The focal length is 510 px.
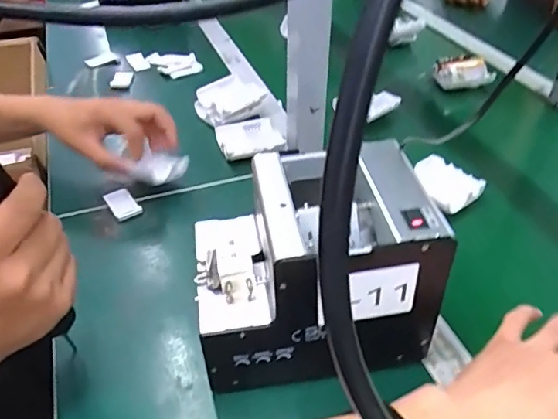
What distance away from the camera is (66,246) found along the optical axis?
1.176 feet

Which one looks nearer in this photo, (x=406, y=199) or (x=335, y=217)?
(x=335, y=217)

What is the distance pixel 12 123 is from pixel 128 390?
1.155 ft

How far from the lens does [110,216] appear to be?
1.885 feet

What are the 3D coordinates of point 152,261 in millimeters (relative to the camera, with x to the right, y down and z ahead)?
(-132, 54, 530)

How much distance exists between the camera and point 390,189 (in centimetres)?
37.5

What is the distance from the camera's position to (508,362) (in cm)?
35.9

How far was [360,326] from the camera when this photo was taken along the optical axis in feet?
1.249

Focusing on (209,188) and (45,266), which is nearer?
(45,266)

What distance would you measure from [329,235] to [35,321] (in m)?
0.299

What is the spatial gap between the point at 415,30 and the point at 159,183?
1.894ft

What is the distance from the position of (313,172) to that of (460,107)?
0.493 m

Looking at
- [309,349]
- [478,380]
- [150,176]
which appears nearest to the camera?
[478,380]

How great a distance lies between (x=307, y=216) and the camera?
383mm

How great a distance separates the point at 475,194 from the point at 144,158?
0.382 meters

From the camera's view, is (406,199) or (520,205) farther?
(520,205)

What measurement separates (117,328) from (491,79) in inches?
25.66

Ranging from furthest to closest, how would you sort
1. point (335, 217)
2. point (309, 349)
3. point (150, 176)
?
point (150, 176), point (309, 349), point (335, 217)

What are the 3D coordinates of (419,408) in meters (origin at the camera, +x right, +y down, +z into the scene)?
(0.090, 0.128, 0.327)

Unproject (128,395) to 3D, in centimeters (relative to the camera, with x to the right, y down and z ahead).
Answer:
(-12.3, 15.2, 41.6)

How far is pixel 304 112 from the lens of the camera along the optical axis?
629mm

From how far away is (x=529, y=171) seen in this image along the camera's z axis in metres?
0.845

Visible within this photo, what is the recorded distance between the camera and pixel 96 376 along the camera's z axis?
434 mm
